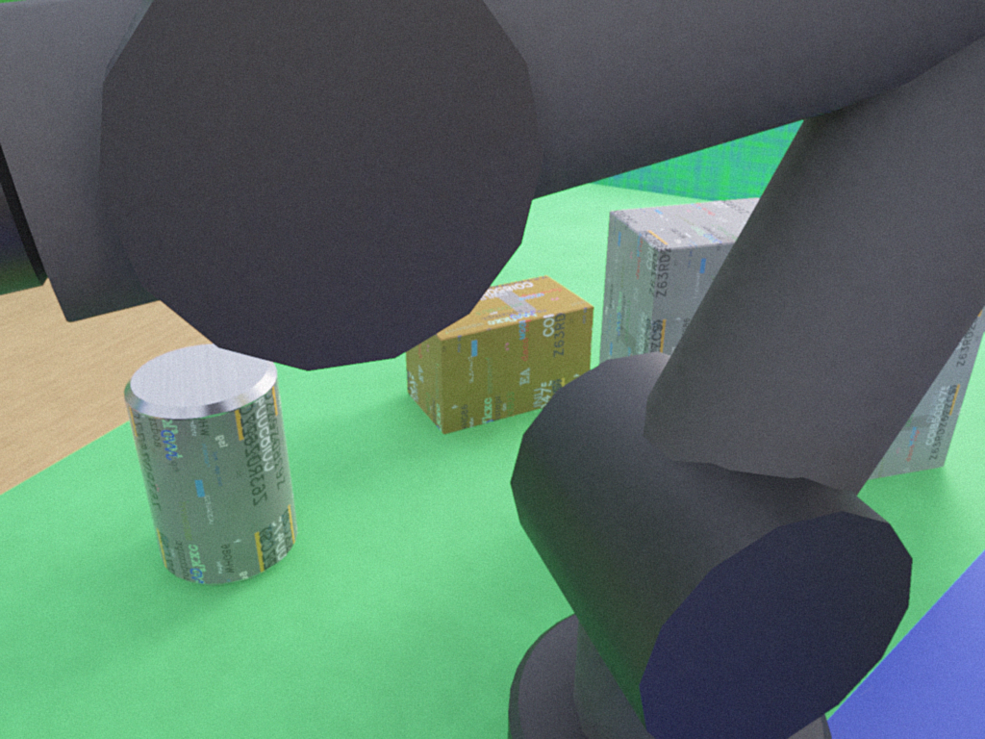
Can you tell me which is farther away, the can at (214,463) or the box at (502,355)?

The box, it's more distant.

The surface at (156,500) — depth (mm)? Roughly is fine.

It's roughly 435 mm from the lens.

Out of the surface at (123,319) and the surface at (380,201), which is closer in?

The nearer one is the surface at (380,201).

